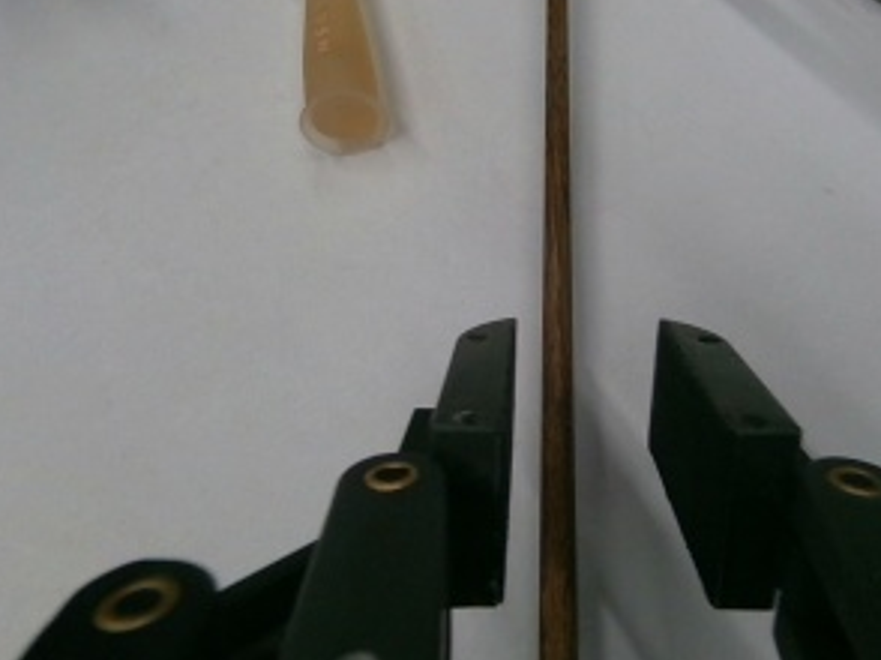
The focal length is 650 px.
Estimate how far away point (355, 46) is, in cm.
16.2
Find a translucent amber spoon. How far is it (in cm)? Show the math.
Position in the image: (340, 67)
Edges: (304, 60), (379, 60)
Size in the image = 379 - 304 = 75 px
Actual size ≈ 1.8 cm
Depth = focal length * actual size / size in the image = 650 * 1.8 / 75 = 15.6 cm
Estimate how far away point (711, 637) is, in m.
0.110
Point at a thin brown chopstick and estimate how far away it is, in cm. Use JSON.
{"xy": [555, 190], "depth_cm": 15.3}
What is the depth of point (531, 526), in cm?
12.2
